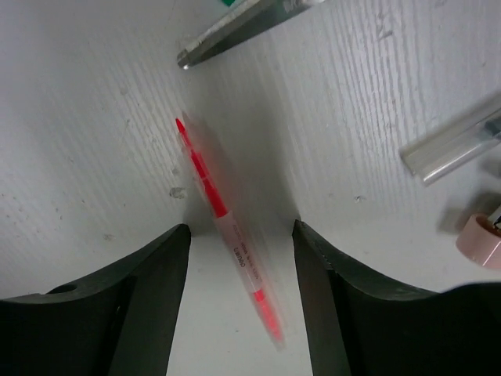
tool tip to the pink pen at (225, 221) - 0.4 in
